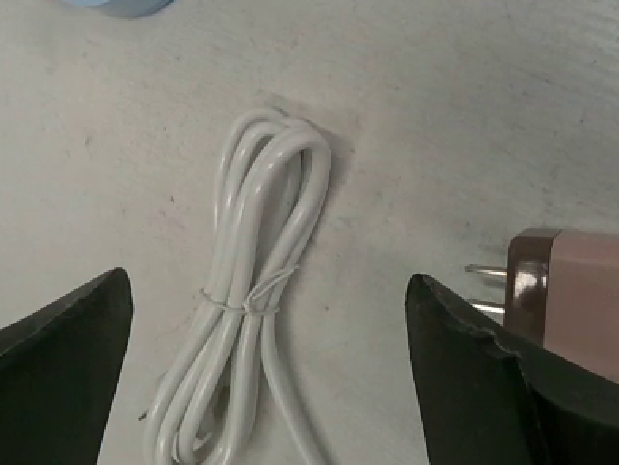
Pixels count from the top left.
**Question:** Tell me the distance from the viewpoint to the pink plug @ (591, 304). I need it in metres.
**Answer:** 0.18 m.

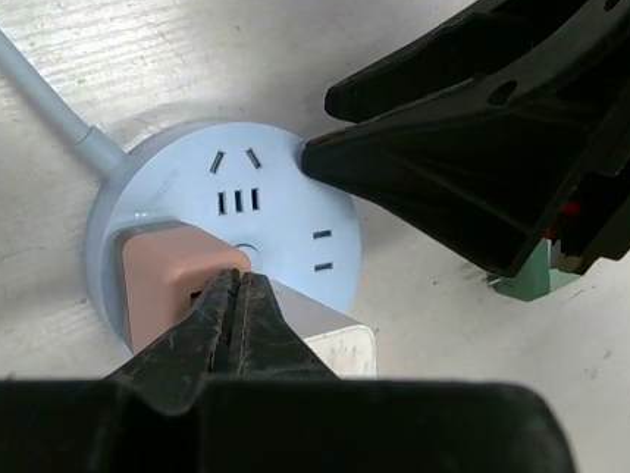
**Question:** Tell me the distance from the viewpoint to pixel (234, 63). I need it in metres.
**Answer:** 0.22 m.

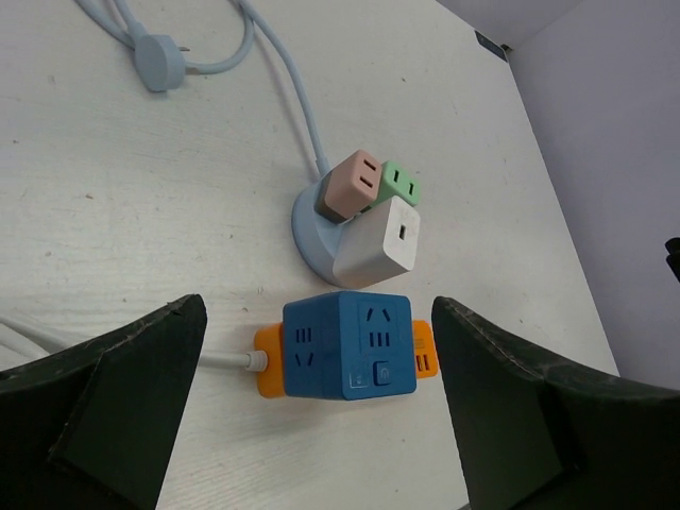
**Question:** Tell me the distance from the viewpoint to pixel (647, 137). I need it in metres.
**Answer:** 0.70 m.

